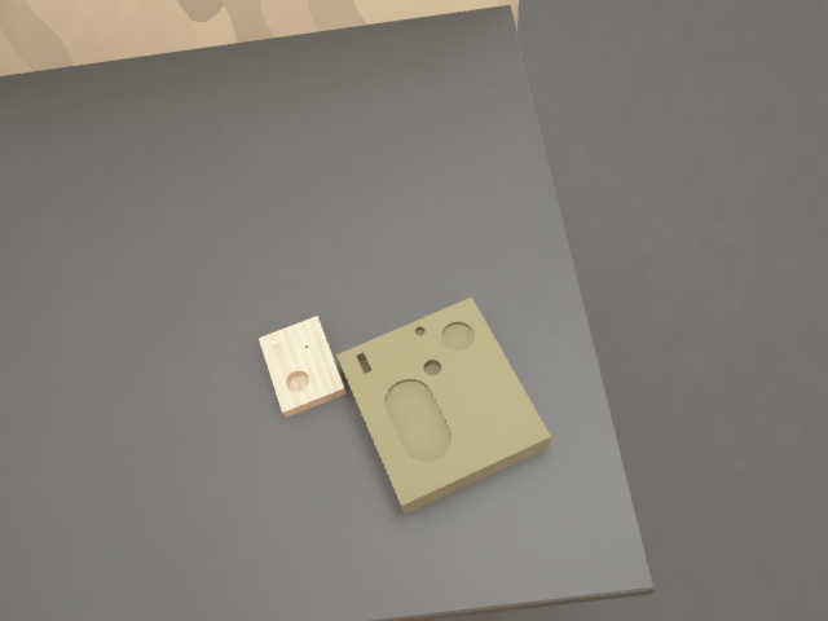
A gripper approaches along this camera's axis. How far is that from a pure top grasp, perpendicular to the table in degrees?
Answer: 30°
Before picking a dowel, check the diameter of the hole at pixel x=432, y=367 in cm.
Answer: 1.7 cm
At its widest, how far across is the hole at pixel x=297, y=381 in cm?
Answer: 2.3 cm
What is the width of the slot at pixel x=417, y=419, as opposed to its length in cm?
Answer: 4.5 cm
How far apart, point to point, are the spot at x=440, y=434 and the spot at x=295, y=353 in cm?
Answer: 16.9 cm
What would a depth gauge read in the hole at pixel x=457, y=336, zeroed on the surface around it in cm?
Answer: 0.6 cm
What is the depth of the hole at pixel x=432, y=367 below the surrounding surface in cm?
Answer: 1.1 cm
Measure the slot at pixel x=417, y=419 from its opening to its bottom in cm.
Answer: 0.6 cm
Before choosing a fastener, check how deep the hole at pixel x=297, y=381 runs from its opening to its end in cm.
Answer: 1.2 cm
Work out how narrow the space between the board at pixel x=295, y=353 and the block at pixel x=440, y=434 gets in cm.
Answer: 0.4 cm
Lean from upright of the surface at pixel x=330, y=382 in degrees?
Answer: 90°
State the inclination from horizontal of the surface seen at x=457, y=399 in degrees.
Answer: 0°
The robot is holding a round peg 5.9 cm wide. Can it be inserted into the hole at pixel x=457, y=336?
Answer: no
